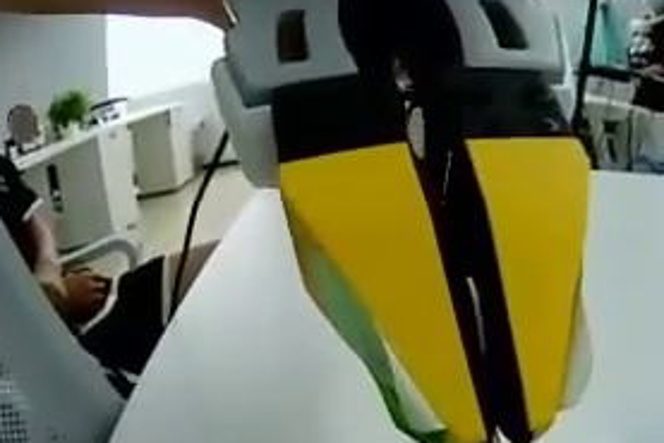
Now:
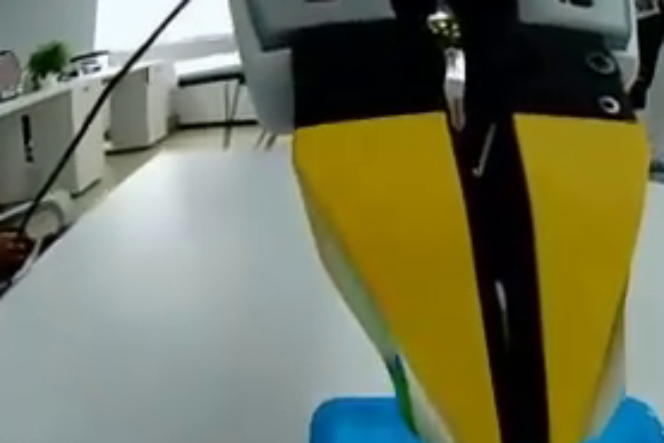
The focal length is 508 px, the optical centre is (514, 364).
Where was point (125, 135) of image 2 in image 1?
[152, 179]
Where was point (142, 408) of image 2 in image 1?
hidden
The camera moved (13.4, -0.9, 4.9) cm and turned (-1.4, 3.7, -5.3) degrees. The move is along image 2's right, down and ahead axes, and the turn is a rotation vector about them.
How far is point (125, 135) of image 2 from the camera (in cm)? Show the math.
In image 1: (152, 179)
Lens distortion: too large to triangulate
Depth by eye: about 271.6 cm
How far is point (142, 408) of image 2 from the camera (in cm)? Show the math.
In image 1: hidden, so can't triangulate
Depth by eye: about 19.9 cm
